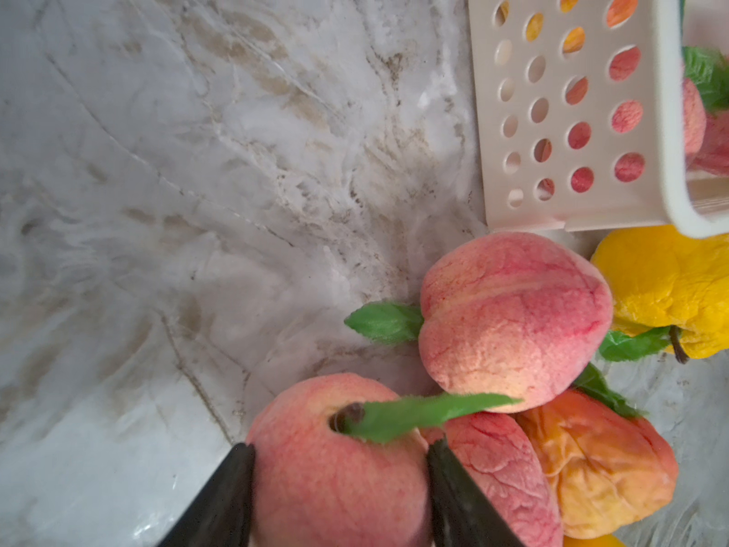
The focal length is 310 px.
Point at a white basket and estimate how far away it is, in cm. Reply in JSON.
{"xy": [661, 198], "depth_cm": 8.6}
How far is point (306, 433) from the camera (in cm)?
7.9
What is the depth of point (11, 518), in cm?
10.7
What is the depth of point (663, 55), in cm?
7.8
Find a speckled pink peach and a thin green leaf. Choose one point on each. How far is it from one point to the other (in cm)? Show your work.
Speckled pink peach: pixel (339, 491), depth ≈ 7.1 cm
Thin green leaf: pixel (384, 322), depth ≈ 14.3 cm
Offset across the image ≈ 3.5 cm
Depth offset = 14.3 - 7.1 = 7.2 cm
Distance = sqrt(offset across the image^2 + depth offset^2) = sqrt(3.5^2 + 7.2^2) = 8.0 cm
